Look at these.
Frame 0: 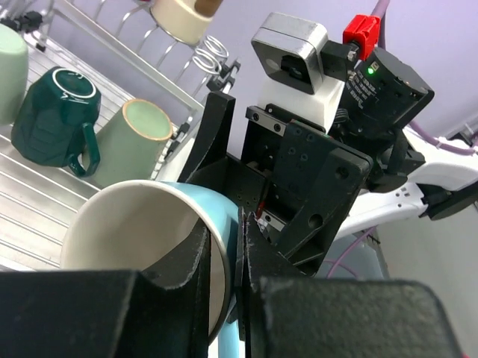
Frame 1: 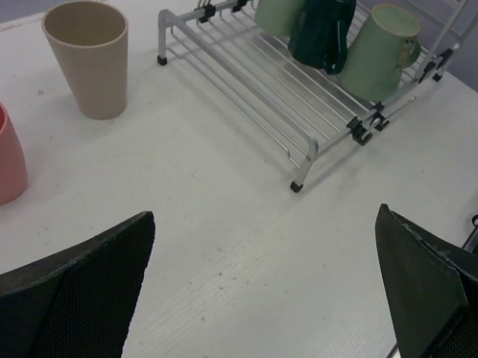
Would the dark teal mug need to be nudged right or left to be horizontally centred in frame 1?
Left

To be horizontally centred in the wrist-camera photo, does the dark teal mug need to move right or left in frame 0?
Right

